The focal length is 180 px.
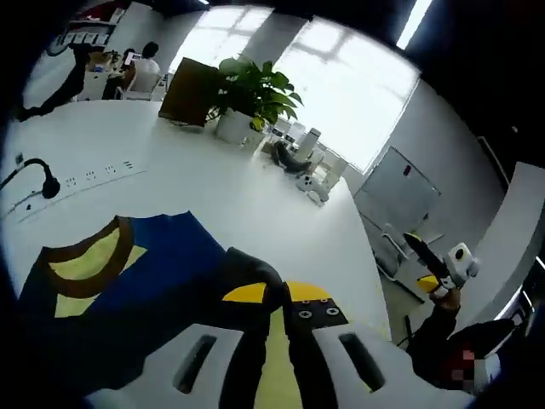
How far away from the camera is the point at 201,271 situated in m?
0.176

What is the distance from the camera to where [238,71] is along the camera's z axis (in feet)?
1.737

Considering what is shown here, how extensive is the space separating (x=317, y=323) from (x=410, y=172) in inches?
83.21

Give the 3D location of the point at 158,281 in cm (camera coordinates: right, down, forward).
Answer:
(-12.0, 7.9, 13.6)

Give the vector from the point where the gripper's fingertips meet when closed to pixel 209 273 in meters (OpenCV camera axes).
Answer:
(-0.075, 0.030, 0.056)

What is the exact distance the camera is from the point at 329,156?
2084mm

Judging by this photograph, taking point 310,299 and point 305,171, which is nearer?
point 310,299

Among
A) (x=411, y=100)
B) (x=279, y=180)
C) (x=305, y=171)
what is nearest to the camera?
(x=279, y=180)

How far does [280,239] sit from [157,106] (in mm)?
839

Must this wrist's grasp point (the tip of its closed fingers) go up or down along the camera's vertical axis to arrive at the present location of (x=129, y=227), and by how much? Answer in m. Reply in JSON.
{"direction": "up", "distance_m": 0.020}

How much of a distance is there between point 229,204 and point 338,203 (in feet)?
1.900

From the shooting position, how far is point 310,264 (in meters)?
0.307

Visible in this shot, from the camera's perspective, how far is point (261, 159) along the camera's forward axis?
0.683 meters

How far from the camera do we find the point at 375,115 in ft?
5.858

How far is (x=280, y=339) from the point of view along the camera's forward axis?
155 mm

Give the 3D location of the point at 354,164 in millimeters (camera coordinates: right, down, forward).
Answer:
(958, -478, 2079)

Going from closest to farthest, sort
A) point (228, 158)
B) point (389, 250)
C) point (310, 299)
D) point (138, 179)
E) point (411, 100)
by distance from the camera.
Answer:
point (310, 299) → point (138, 179) → point (228, 158) → point (389, 250) → point (411, 100)

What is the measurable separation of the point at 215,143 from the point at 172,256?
1.589 feet

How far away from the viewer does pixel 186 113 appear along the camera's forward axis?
583mm

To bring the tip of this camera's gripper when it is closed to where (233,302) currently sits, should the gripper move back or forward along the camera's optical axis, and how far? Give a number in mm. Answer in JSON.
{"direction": "back", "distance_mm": 47}

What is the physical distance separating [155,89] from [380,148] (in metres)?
3.043

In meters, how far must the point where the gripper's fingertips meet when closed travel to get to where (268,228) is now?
0.208

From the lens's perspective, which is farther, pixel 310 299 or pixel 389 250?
pixel 389 250

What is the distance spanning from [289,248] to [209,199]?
6.65 inches

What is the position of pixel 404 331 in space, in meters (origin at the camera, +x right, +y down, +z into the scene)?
(1.203, 1.239, 1.046)

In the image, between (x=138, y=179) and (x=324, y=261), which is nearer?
(x=138, y=179)

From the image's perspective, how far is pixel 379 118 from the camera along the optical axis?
178.5cm
